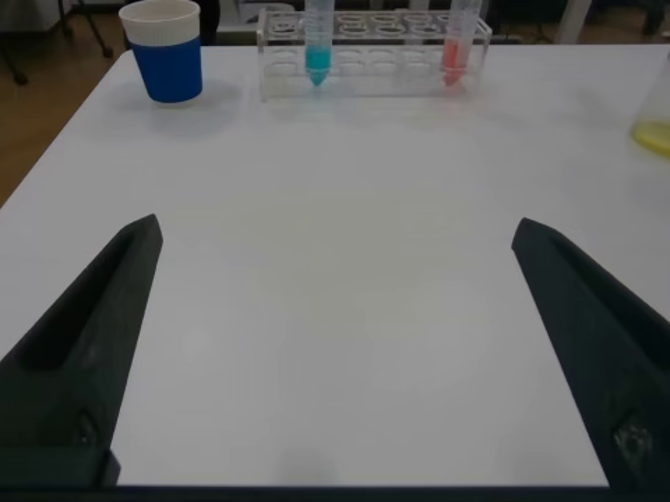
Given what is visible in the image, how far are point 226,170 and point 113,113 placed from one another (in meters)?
0.170

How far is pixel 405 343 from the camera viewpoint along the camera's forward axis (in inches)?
10.72

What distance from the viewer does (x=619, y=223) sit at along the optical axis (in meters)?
0.364

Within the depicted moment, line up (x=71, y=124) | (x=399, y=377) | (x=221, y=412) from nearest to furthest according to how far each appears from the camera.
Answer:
(x=221, y=412) → (x=399, y=377) → (x=71, y=124)

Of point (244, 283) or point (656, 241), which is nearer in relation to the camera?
point (244, 283)

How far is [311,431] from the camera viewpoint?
0.230 meters

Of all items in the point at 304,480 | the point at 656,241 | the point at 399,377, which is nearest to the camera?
the point at 304,480

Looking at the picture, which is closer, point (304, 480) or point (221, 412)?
point (304, 480)

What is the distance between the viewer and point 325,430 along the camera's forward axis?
0.760 ft

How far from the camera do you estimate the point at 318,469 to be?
8.57 inches

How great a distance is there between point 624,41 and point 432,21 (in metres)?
2.978

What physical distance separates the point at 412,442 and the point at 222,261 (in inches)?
6.66

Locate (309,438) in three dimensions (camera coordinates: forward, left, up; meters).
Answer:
(0.228, 0.013, -0.095)

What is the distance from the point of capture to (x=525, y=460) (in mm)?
227

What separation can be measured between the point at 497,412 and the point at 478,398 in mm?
11

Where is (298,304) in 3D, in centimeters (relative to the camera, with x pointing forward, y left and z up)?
(28.9, 2.4, -3.4)

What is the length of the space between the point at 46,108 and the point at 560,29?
2.212m

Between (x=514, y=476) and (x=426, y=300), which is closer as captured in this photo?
(x=514, y=476)

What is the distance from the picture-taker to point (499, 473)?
22.2 cm

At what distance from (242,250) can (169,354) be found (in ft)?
0.308

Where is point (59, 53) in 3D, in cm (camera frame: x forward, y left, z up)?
(242.8, 156.7, 112.3)

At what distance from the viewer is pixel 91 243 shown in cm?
31.8

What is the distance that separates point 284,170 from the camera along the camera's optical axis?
39.5cm
